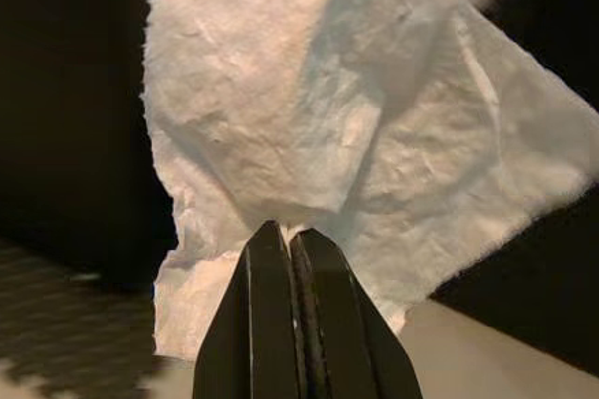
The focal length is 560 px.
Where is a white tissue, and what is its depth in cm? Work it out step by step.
Location: (331, 94)
Edge pixels: (153, 138), (598, 115)
Size in the image = √((598 - 153)² + (138 - 115)²) = 446 px
Physical size ≈ 8.7 cm
Distance = focal length × physical size / size in the image = 560 × 8.7 / 446 = 10.9 cm
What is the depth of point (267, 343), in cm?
7.5
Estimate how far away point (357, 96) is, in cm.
10.7
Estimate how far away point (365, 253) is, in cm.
12.1
